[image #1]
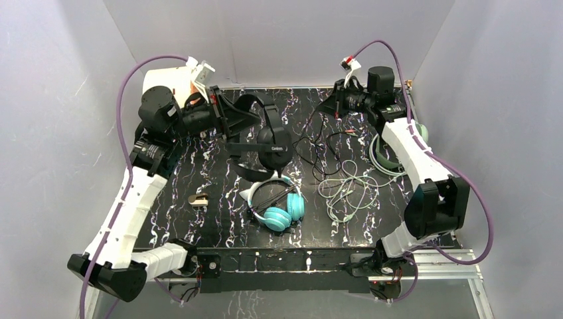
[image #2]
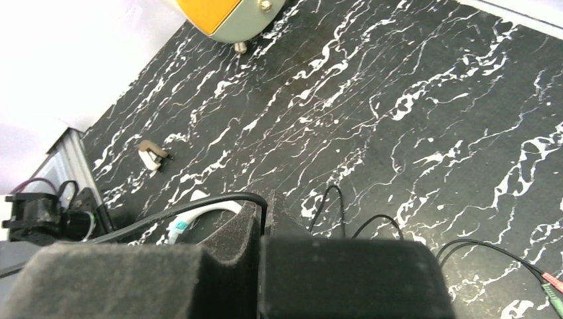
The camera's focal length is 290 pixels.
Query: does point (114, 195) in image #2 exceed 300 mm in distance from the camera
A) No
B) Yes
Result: B) Yes
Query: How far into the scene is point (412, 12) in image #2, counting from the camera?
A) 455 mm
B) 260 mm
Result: A) 455 mm
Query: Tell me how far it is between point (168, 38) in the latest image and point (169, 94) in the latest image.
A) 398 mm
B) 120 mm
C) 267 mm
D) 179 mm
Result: D) 179 mm
